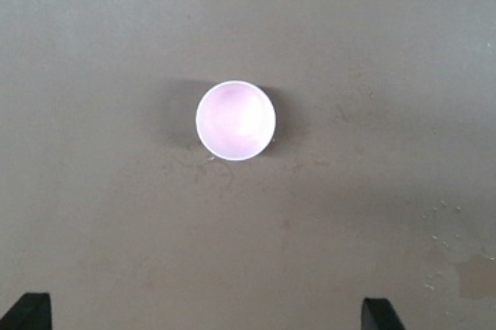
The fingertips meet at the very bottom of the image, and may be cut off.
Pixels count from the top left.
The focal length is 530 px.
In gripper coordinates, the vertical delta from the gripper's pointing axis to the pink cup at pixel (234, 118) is 0.037 meters up.
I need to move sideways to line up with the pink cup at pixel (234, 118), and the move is 0.003 meters to the right.
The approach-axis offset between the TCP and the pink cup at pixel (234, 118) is 0.408 meters.
